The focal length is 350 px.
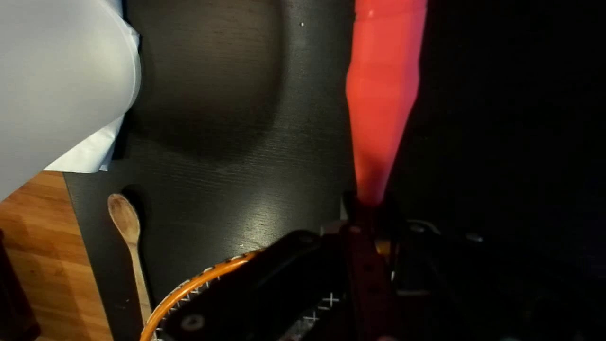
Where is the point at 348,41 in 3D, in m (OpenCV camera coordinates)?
(0.043, -0.129, 0.341)

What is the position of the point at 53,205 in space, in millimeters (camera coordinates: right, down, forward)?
(-1186, 154, 1640)

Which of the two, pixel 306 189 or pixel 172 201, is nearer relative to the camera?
pixel 306 189

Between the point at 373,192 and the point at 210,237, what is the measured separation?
0.385 meters

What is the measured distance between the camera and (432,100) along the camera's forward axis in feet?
1.135

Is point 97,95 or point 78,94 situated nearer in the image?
point 78,94

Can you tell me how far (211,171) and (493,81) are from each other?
0.329 m

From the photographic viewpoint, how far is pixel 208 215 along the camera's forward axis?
475 millimetres

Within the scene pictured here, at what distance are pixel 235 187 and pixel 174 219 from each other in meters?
0.116

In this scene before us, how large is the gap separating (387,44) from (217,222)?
1.309 feet

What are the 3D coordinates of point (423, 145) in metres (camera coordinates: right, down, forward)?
(0.125, -0.029, 0.366)

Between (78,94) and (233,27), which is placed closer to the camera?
(78,94)

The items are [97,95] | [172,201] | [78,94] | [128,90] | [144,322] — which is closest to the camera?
[78,94]

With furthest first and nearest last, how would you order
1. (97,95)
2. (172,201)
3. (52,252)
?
(52,252)
(172,201)
(97,95)

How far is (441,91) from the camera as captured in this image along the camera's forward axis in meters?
0.341

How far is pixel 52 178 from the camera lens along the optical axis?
1.563m

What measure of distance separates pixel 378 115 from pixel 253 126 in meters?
0.283

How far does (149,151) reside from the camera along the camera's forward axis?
450 mm

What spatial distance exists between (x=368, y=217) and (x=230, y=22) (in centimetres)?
28.9

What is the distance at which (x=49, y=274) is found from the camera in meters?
1.889

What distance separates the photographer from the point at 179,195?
0.470 metres

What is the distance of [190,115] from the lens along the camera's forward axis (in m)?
0.415

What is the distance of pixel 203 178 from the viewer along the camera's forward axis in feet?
1.477
